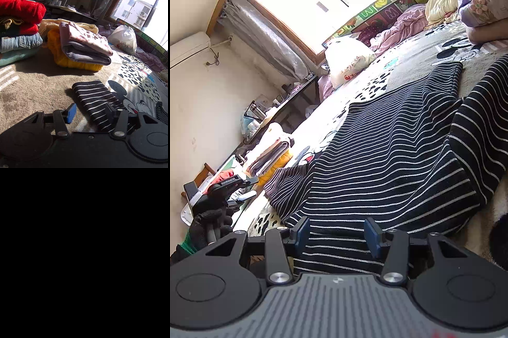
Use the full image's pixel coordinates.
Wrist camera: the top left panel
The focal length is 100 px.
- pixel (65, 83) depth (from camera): 23 centimeters.
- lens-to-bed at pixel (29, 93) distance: 17 centimeters.
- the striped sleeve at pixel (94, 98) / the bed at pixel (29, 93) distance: 14 centimeters.
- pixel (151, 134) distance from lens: 5 centimeters.
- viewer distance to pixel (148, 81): 54 centimeters.
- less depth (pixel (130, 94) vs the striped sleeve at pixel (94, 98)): The striped sleeve at pixel (94, 98).
